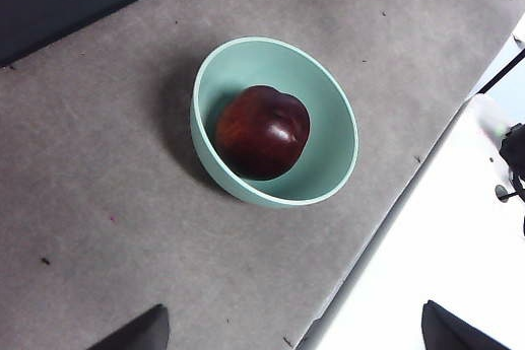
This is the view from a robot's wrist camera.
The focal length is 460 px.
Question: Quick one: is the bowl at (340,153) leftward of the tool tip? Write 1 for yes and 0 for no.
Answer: 0

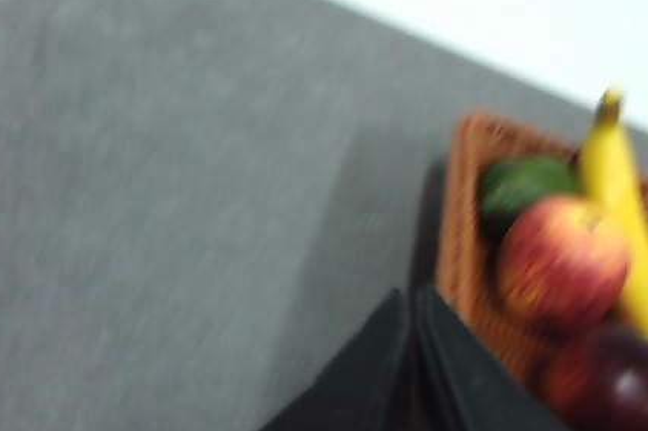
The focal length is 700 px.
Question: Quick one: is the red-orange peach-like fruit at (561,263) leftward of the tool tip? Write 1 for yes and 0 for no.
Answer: 0

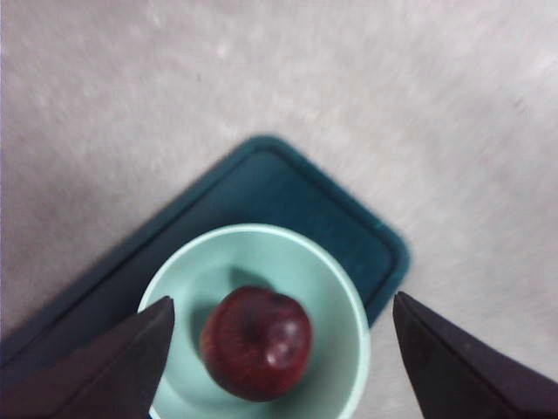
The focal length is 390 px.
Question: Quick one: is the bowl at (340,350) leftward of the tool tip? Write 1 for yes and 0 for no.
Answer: 0

